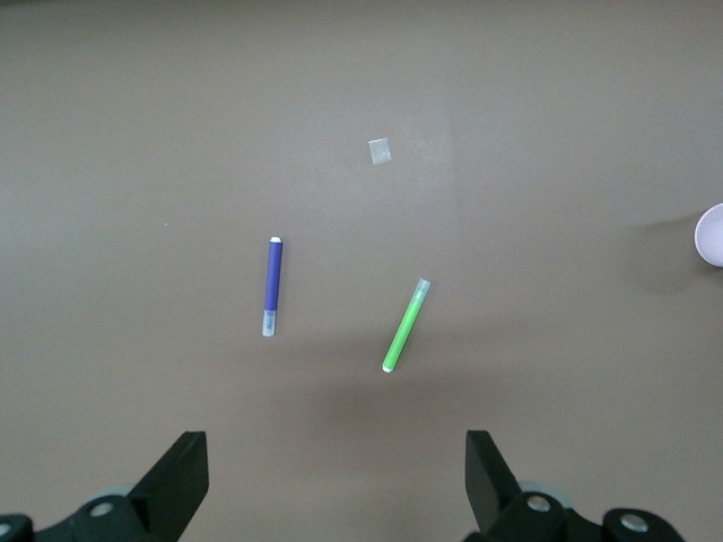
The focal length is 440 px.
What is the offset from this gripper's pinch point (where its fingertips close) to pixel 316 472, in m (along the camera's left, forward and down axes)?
(0.057, 0.447, 0.214)

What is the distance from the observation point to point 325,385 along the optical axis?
1.964 ft

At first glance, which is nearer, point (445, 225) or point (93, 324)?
point (445, 225)

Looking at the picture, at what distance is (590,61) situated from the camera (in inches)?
21.17

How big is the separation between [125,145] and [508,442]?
653 mm

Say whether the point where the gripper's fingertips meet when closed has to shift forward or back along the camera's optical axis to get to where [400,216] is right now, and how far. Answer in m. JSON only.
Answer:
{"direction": "forward", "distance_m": 0.407}

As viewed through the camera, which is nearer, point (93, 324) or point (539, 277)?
point (539, 277)

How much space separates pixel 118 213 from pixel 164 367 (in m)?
0.220

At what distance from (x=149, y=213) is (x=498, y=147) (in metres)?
0.469

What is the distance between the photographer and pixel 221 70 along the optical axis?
0.565 metres

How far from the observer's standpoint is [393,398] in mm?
595

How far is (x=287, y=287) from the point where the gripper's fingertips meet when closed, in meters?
0.437

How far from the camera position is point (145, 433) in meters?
0.621

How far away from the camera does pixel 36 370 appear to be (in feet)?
2.038

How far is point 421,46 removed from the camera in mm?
548

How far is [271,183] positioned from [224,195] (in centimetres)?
6.6

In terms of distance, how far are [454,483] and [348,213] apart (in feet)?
1.303

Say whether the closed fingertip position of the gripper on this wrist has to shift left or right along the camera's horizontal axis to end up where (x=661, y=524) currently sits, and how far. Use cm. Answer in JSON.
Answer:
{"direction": "right", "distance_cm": 7.4}

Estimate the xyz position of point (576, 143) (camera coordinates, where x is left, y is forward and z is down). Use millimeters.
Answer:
(-267, 549, -167)

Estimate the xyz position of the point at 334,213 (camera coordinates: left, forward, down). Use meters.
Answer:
(0.039, 0.575, -0.081)

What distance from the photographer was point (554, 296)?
1.869 feet

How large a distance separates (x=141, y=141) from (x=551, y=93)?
535 millimetres

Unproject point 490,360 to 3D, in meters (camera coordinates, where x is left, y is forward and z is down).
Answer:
(-0.168, 0.583, 0.113)

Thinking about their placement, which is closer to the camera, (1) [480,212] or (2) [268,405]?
(1) [480,212]

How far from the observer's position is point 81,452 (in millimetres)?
629
